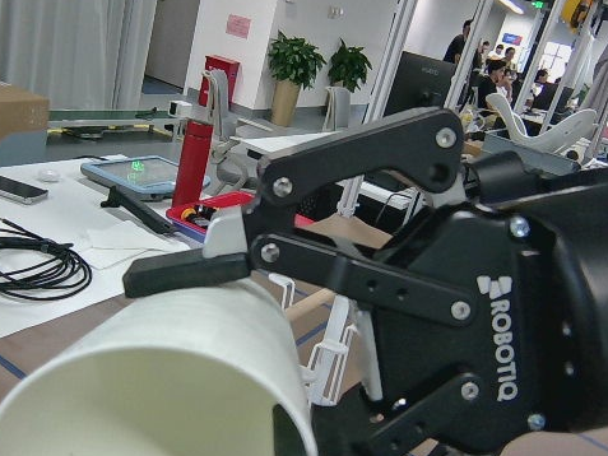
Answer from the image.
<question>Estimate the distance from the camera to point (x=542, y=306). (Unit: inches)</question>
<answer>Approximately 7.0 inches.</answer>
<question>Is point (x=43, y=391) more distant from the camera than 3.3 inches?</question>
<answer>Yes.</answer>
<question>What's the distance to point (x=580, y=317) from the camera position in inches?</question>
<answer>It's about 6.4 inches away.</answer>
<question>what is distance of point (x=310, y=238) to the camera
(Unit: inches)</question>
<answer>It's 6.9 inches away.</answer>
<question>Which of point (x=342, y=263) and point (x=124, y=178) is at the front, depth-wise?</question>
<answer>Looks like point (x=342, y=263).</answer>
<question>So how far away from us is point (x=49, y=246) in this picture in inches?</question>
<answer>Estimated at 41.3 inches.</answer>
